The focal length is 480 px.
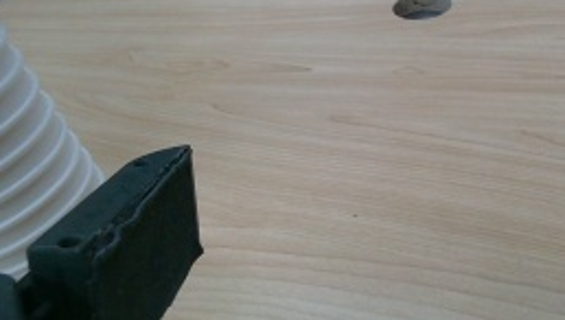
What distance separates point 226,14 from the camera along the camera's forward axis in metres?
0.460

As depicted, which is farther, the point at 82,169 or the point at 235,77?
the point at 235,77

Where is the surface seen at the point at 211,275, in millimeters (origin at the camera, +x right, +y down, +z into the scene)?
(-33, 55, 237)

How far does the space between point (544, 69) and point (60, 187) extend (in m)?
0.288

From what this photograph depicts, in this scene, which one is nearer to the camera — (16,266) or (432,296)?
(432,296)

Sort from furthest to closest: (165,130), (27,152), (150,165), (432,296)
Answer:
(165,130), (27,152), (432,296), (150,165)

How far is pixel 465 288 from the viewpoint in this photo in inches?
7.71

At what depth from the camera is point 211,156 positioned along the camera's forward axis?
1.001ft

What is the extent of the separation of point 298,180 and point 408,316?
10.1 cm

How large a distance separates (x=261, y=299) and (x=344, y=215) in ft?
0.189

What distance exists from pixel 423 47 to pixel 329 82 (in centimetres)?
7.6

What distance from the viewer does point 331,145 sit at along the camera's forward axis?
28.5 cm

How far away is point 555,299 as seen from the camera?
18.1 centimetres

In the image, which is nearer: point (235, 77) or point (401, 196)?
point (401, 196)

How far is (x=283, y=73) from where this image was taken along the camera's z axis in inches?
14.09

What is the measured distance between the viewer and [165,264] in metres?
0.084

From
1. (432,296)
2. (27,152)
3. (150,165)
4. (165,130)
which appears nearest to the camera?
(150,165)

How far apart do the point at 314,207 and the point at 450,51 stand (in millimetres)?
163

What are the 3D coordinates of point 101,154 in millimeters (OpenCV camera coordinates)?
(-118, -4, 335)

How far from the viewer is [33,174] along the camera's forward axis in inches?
9.20

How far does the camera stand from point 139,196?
0.254ft

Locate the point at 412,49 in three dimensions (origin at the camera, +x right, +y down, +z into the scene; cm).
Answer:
(9.7, -8.2, 34.0)

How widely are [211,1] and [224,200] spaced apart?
290mm
